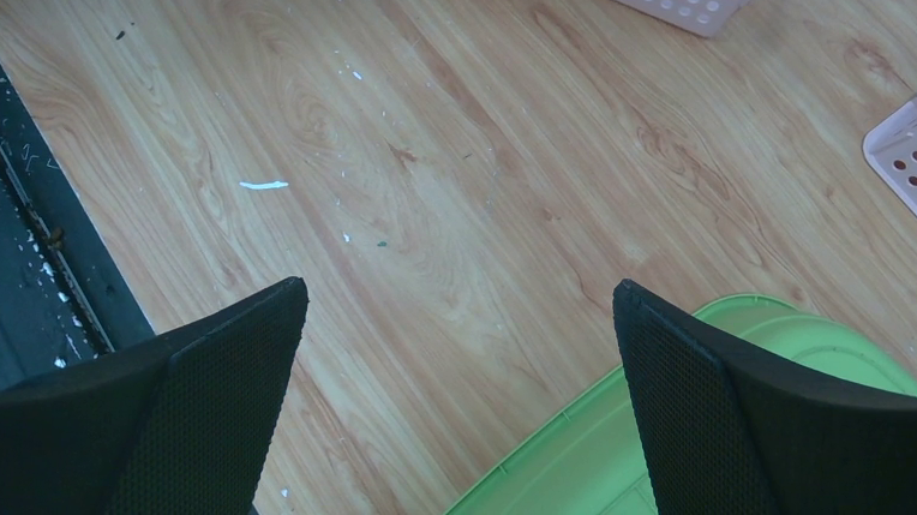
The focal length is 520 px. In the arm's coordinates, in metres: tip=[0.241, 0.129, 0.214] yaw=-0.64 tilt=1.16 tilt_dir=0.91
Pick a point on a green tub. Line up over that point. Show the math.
Green tub: pixel (576, 456)
Where the gripper would land: (450, 339)
Gap right in the picture: about 0.069 m
Gap up in the picture: about -0.064 m
Picture right, in the arm's axes = (cos(yaw), sin(yaw)) = (cos(-0.64), sin(-0.64)) = (0.802, -0.597)
Picture up, in the arm's axes = (-sin(yaw), cos(yaw)) = (0.597, 0.802)
Move = gap right * picture right + gap up * picture up = 0.069 * (0.802, -0.597) + (-0.064) * (0.597, 0.802) = (0.017, -0.093) m
Target = tip + move = (0.241, 0.129) + (0.017, -0.093) = (0.258, 0.036) m
Distance to move = sqrt(0.017^2 + (-0.093)^2) = 0.095 m
Lined up to begin with (within 0.02 m)? 0.095 >= 0.02, so no
